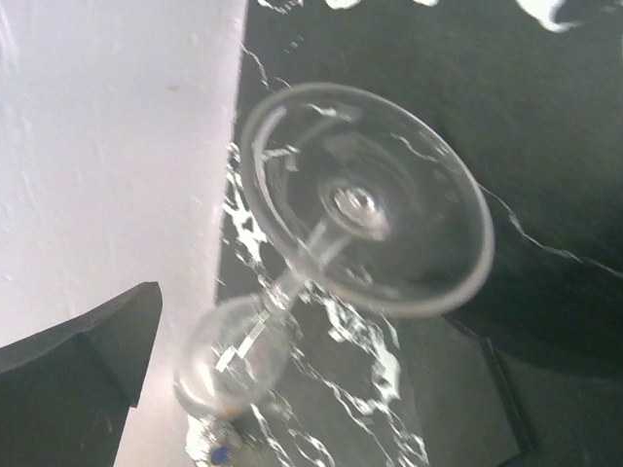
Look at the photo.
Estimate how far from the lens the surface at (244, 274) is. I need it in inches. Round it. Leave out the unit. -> 10
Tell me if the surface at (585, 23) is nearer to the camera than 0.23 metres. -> Yep
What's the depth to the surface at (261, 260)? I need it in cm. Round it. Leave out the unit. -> 24
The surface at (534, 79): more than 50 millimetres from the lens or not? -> Yep
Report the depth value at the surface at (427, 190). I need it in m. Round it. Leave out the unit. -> 0.13
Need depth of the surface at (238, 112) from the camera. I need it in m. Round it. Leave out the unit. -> 0.23
